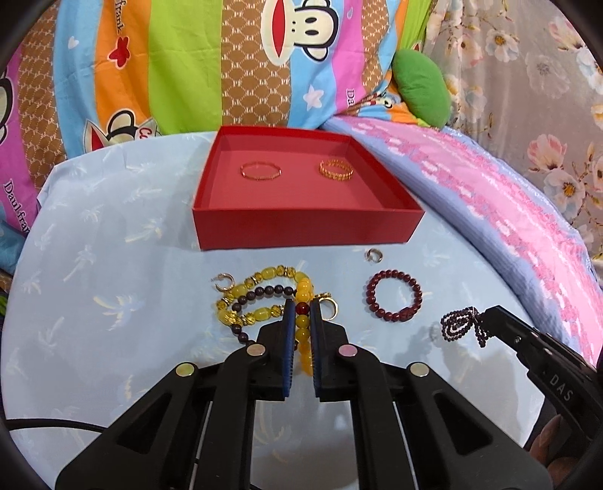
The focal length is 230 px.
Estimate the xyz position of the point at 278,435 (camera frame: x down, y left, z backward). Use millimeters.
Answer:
(126, 15, -114)

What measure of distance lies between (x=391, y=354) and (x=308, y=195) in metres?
0.220

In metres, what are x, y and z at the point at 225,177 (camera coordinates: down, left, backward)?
(-0.096, 0.108, -0.309)

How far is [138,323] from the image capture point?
0.485 feet

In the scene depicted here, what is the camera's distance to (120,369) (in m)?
0.116

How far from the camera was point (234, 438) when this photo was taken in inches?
1.43

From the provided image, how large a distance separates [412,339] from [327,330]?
13.8 cm

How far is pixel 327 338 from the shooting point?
0.081 meters

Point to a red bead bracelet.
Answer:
[394,300]

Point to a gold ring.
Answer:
(327,306)

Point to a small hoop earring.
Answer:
(374, 255)

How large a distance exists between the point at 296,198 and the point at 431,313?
0.699ft

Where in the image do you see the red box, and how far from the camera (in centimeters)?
(305,226), 21.4 centimeters

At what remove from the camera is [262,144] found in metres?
0.376

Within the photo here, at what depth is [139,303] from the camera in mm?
160

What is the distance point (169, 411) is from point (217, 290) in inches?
5.95

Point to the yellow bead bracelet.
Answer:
(302,332)

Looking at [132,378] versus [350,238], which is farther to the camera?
[350,238]

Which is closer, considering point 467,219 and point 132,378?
point 132,378

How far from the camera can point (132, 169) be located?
0.301m

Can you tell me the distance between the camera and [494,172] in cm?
56.5

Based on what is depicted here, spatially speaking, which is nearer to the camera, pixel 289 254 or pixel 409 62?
pixel 289 254
